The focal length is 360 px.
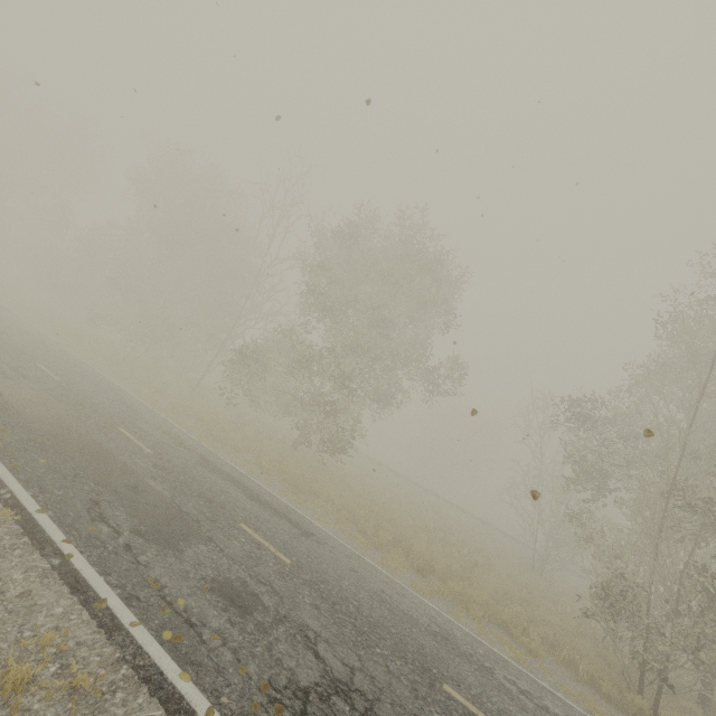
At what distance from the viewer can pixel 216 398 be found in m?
26.0

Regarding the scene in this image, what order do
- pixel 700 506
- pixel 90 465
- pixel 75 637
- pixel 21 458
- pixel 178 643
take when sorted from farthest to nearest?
pixel 700 506, pixel 90 465, pixel 21 458, pixel 178 643, pixel 75 637

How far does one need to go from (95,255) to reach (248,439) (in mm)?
22692

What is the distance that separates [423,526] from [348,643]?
45.9 ft

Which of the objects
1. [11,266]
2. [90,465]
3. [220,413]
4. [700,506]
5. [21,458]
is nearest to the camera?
[21,458]

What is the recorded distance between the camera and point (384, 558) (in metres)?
11.8

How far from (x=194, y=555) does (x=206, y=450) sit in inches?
280

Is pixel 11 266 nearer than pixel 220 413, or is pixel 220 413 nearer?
pixel 220 413

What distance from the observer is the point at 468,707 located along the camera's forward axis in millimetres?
5875

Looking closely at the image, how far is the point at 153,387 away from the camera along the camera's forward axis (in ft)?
58.9

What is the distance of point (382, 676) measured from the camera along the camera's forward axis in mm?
5570

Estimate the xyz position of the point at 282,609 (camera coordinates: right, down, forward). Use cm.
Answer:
(-126, 418, 596)

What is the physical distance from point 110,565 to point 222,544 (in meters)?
2.18

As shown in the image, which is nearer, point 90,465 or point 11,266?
point 90,465

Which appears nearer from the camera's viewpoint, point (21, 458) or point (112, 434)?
point (21, 458)

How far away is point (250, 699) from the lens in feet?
13.6

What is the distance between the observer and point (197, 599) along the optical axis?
5.26 m

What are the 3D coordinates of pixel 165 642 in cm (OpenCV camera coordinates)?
(-234, 345, 434)

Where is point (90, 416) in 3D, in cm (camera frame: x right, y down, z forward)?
(-747, 164, 998)

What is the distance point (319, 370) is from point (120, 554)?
12340 mm
